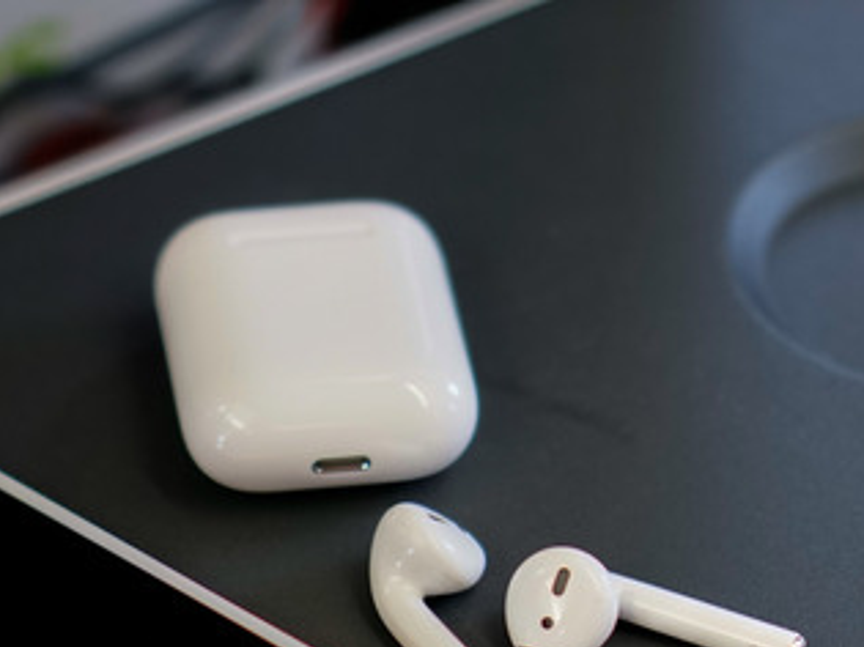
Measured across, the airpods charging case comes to 4.4 centimetres.
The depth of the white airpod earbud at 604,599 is 44.3 centimetres.
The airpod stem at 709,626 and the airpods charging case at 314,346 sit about 6.7 centimetres from each other.
